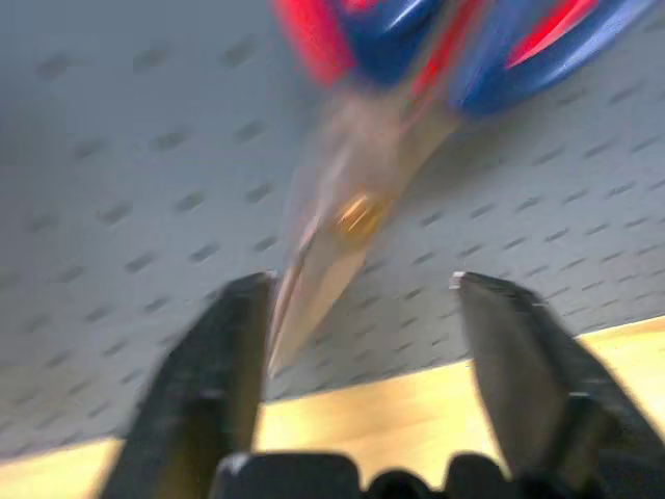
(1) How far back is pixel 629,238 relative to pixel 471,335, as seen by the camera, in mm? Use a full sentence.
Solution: Along the viewing axis, pixel 629,238 lies beyond pixel 471,335 by 114 mm.
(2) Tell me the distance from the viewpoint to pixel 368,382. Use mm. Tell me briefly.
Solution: The photo places pixel 368,382 at a depth of 252 mm.
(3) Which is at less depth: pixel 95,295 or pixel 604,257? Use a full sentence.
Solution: Comparing pixel 95,295 and pixel 604,257, the smaller distance from the camera belongs to pixel 95,295.
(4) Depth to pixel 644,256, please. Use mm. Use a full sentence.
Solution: Seen from the camera, pixel 644,256 lies at a depth of 225 mm.
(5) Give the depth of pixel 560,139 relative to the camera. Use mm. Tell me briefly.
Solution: Along the camera's viewing axis, pixel 560,139 is 158 mm out.
